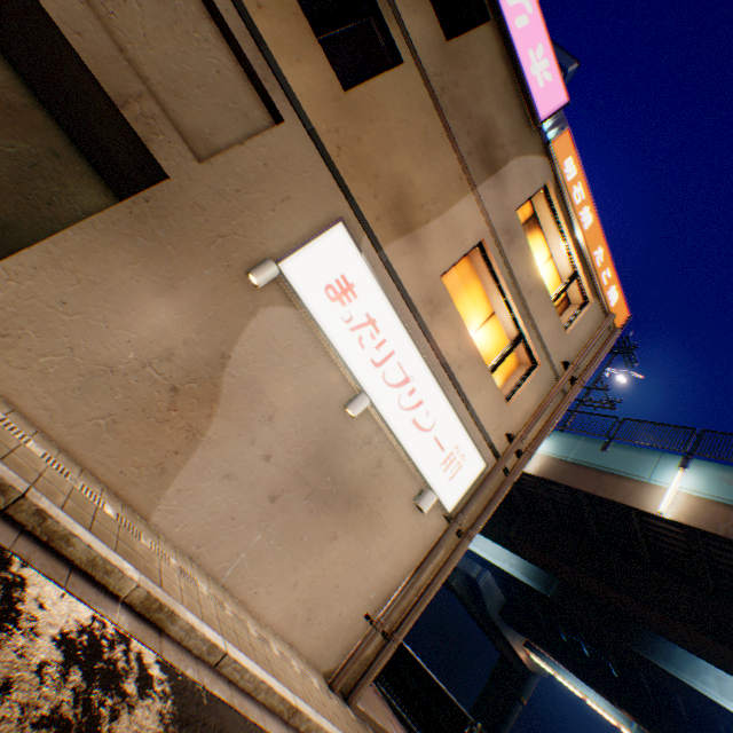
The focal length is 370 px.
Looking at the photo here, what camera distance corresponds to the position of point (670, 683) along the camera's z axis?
15.6m

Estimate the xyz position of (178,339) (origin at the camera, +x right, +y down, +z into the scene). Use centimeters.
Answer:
(-273, -39, 530)

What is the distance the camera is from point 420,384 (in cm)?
734

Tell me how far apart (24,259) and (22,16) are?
149 inches

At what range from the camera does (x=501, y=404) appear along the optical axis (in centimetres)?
895

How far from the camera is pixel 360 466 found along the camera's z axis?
6.98m

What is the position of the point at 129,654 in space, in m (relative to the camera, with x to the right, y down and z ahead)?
(-2.05, 2.50, 3.18)

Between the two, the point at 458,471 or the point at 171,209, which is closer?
the point at 171,209

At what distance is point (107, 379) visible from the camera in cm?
489

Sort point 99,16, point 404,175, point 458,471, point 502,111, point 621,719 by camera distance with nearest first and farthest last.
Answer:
point 99,16, point 404,175, point 458,471, point 502,111, point 621,719

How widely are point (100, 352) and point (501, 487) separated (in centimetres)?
824

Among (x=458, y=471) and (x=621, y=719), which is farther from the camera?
(x=621, y=719)

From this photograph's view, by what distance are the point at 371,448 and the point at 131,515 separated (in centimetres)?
394

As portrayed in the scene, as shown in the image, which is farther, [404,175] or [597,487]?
[597,487]

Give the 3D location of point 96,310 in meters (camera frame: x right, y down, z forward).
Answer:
(-3.54, -0.73, 4.81)

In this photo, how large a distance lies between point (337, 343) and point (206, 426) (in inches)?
96.8

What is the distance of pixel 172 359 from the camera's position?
5281mm

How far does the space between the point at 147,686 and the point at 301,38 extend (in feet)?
28.3

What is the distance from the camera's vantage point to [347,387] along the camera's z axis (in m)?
6.76

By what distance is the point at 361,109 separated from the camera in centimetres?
666

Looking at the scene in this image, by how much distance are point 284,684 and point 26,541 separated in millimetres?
3703

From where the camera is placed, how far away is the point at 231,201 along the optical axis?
560cm

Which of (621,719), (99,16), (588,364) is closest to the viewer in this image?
(99,16)
